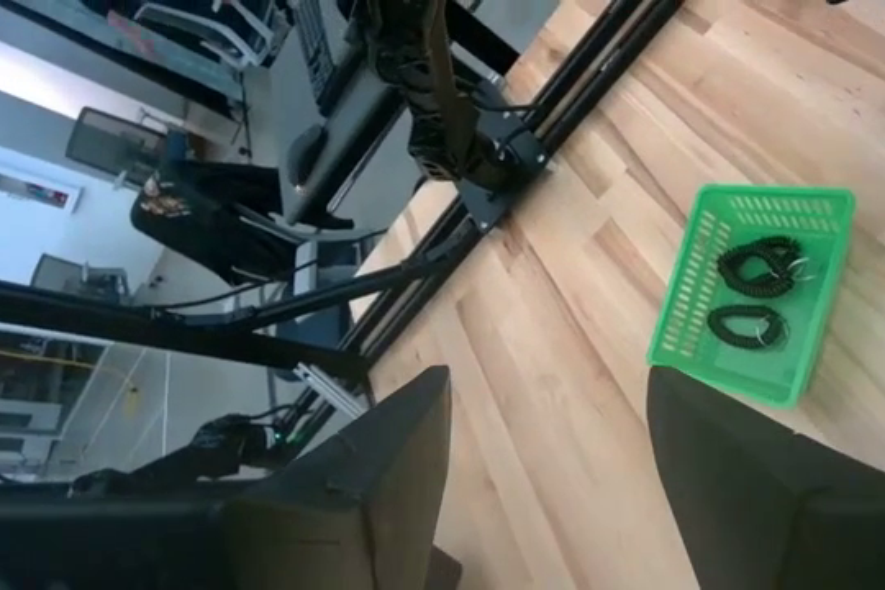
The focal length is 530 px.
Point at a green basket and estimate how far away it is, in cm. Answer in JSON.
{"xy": [743, 213], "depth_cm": 42.9}
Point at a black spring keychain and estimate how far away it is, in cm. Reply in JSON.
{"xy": [776, 248], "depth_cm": 41.9}
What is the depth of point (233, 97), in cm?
488.9
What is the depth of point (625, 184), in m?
0.553
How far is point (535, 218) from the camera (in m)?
0.634
